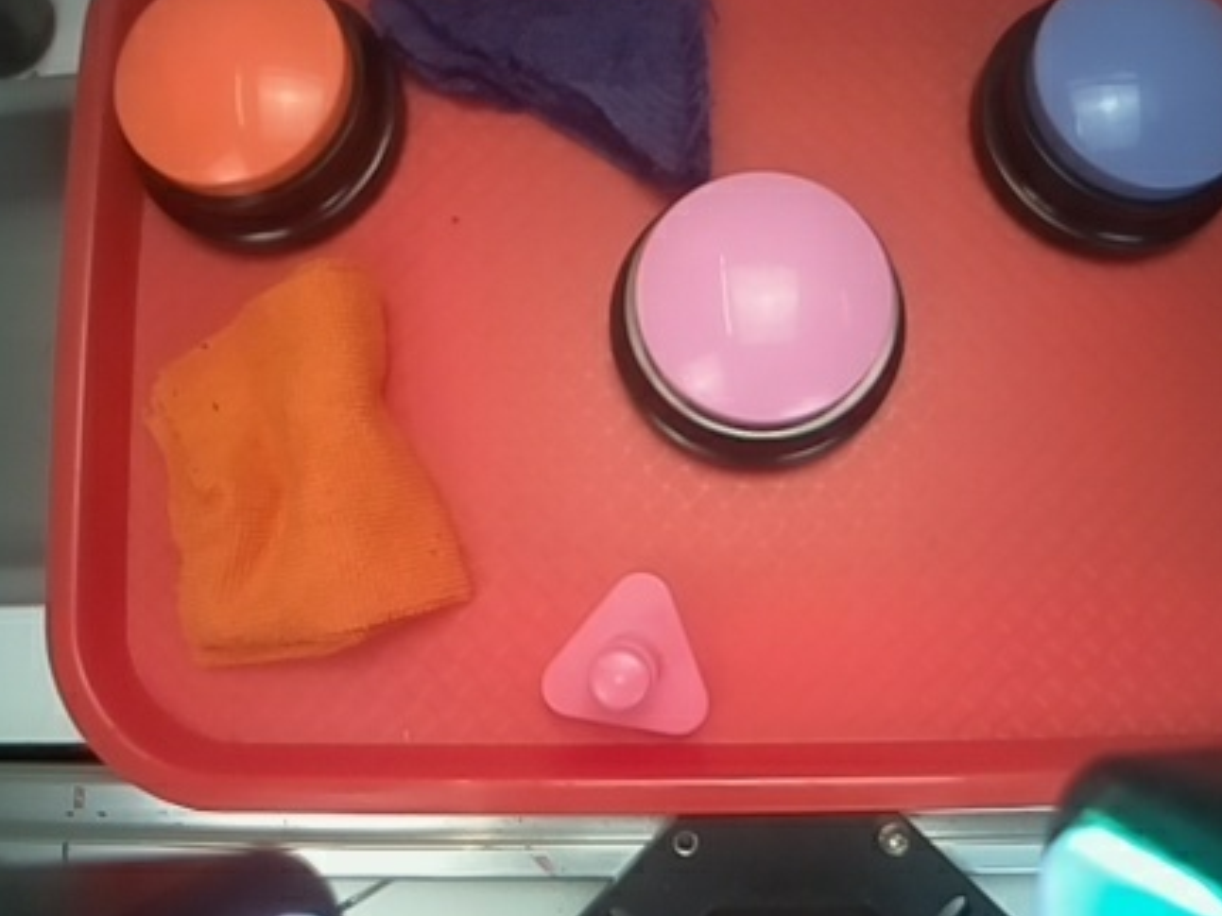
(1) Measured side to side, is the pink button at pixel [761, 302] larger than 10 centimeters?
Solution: No
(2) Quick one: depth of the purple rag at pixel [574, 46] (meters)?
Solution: Approx. 0.275 meters
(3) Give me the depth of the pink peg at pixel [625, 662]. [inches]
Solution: Approx. 10.6 inches
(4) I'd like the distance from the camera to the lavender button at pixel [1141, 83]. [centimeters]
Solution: Approx. 26.0 centimeters
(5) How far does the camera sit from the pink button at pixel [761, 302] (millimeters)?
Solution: Approx. 254 millimeters
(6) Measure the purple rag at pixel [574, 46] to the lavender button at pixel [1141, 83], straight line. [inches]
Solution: Approx. 6.6 inches
